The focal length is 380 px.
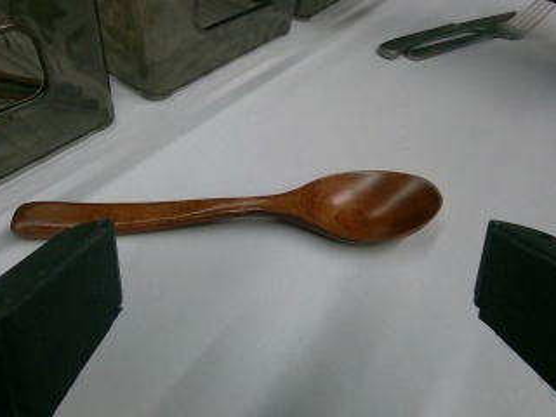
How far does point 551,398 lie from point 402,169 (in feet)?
0.400

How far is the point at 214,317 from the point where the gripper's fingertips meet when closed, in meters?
0.052

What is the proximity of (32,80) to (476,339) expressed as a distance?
25.6 cm

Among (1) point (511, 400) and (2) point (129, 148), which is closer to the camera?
(1) point (511, 400)

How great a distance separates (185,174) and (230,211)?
0.127 ft

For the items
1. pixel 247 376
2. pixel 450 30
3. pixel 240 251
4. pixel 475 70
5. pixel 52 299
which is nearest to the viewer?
pixel 52 299

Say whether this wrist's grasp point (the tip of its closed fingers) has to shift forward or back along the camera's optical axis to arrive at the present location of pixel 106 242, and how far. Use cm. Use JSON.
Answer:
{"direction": "back", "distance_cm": 3.7}

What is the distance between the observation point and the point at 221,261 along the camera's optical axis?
0.158 metres

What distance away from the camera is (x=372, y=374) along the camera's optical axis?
0.138m

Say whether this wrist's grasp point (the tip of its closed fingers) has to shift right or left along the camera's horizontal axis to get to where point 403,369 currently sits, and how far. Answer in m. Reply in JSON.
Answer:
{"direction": "right", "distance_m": 0.041}

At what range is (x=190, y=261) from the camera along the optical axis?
0.509 ft

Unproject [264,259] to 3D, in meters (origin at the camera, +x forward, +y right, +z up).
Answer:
(0.162, -0.006, -0.022)

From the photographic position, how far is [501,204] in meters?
0.211

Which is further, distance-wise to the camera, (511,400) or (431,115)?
(431,115)

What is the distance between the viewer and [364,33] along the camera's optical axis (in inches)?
12.75

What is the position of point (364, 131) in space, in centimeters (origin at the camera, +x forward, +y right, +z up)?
(23.3, 5.2, 4.7)

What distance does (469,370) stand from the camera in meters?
0.145

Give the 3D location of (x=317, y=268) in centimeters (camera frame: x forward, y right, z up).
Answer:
(16.3, 1.7, -2.6)

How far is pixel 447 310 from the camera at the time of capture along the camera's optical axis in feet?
0.528

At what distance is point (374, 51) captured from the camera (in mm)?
306

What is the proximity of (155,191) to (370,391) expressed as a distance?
0.404 feet

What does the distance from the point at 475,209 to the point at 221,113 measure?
0.494 feet

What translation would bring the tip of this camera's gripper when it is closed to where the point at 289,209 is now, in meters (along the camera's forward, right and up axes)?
(0.054, -0.001, 0.007)

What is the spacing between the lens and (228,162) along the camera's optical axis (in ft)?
0.643

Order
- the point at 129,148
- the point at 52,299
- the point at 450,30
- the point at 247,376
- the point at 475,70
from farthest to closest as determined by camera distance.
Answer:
the point at 450,30 > the point at 475,70 > the point at 129,148 > the point at 247,376 > the point at 52,299

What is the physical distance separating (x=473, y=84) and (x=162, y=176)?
250 mm

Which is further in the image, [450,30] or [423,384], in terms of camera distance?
[450,30]
